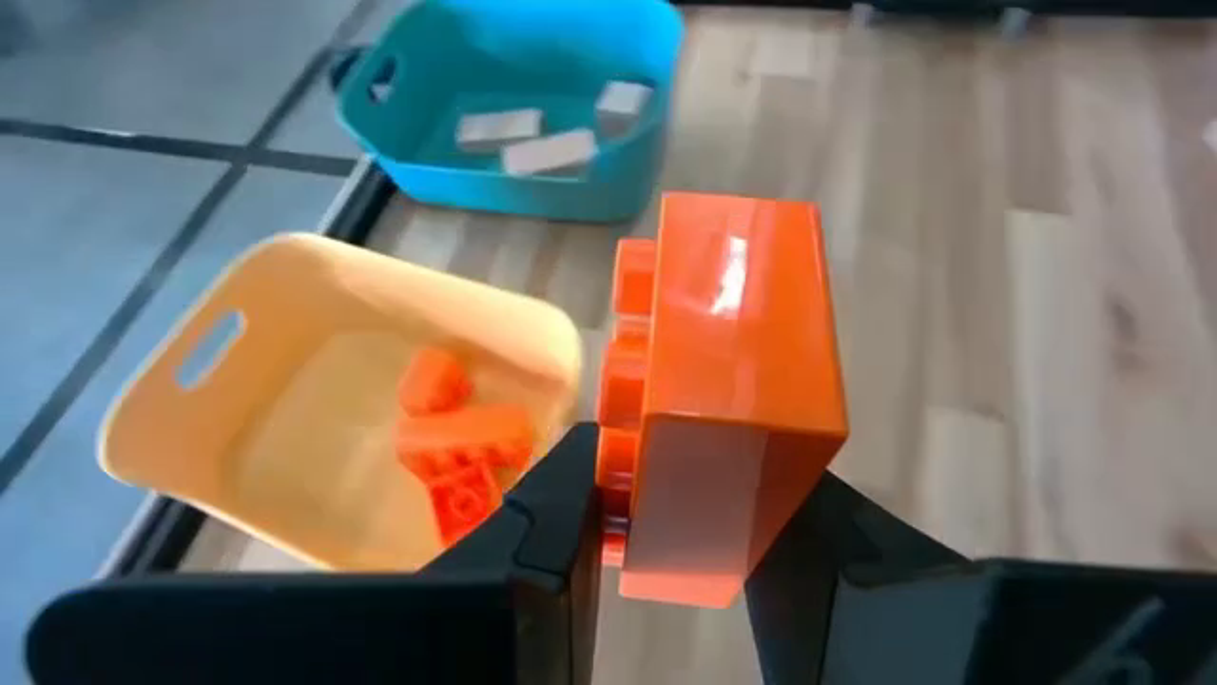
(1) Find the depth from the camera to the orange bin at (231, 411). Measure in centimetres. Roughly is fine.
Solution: I'd say 34 centimetres.
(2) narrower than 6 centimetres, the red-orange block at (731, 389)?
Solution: yes
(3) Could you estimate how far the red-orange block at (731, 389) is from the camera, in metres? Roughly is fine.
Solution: That's 0.06 metres.
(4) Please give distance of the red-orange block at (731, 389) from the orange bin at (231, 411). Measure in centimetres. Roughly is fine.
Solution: It's about 35 centimetres.
